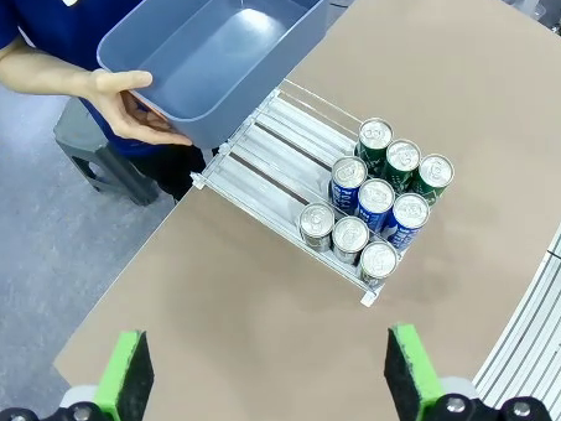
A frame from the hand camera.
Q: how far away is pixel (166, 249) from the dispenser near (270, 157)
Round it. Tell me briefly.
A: Straight-line distance, the dispenser near (270, 157) to pixel (166, 249): 25 centimeters.
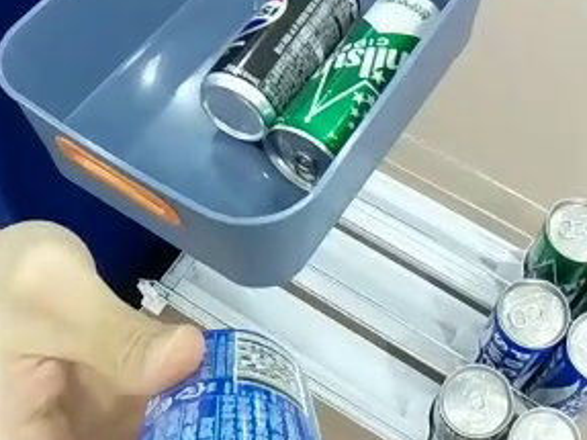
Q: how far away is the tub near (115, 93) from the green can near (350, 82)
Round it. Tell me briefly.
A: Straight-line distance, the green can near (350, 82) to the tub near (115, 93): 15 centimeters.
